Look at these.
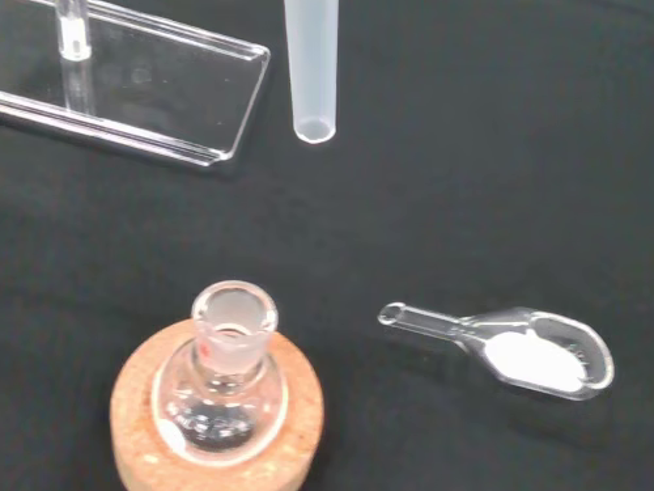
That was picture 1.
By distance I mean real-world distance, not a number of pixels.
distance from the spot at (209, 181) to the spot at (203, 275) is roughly 60 millimetres
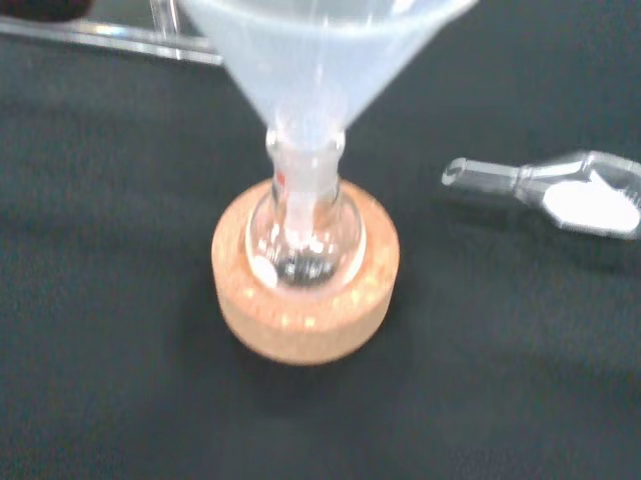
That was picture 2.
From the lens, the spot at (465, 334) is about 270 millimetres away.
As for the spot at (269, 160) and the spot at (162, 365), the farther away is the spot at (269, 160).
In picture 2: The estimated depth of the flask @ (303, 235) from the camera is 233 millimetres.
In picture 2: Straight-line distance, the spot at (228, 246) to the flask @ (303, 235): 37 millimetres.
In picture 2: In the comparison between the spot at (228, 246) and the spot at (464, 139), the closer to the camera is the spot at (228, 246).
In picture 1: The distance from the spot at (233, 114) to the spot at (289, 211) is 72 millimetres.
